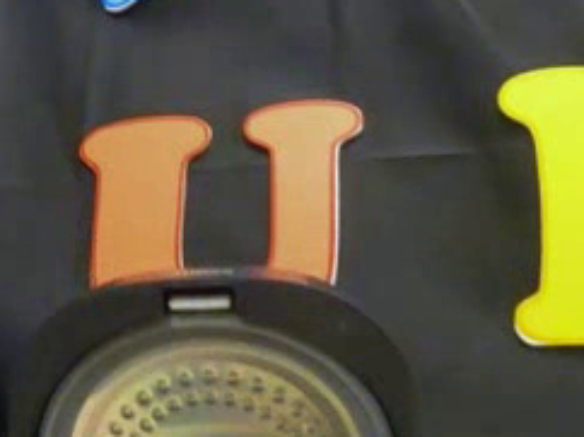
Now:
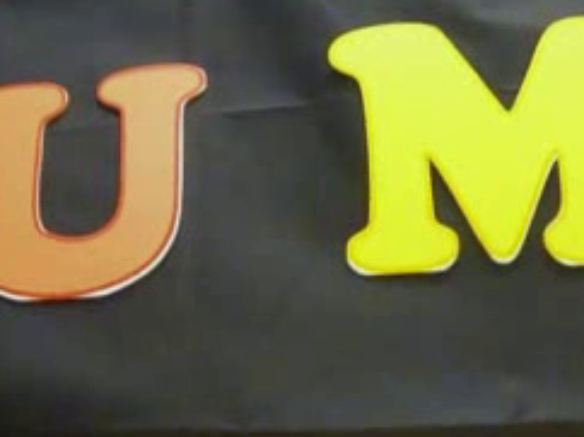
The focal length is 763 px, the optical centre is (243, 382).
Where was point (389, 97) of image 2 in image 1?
[563, 148]
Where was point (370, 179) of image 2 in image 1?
[542, 239]
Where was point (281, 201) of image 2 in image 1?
[444, 259]
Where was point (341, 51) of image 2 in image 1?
[511, 95]
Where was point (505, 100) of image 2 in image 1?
out of view
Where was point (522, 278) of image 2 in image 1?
out of view
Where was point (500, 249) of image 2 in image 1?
out of view
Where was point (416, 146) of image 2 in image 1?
out of view
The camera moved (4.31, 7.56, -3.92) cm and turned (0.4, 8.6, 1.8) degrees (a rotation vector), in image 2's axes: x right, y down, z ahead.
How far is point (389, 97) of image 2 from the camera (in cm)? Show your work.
Match in image 1: (563, 148)
Lens distortion: too large to triangulate
Depth: about 69.5 cm
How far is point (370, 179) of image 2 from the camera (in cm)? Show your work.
Match in image 1: (542, 239)
Lens distortion: too large to triangulate
Depth: about 71.0 cm
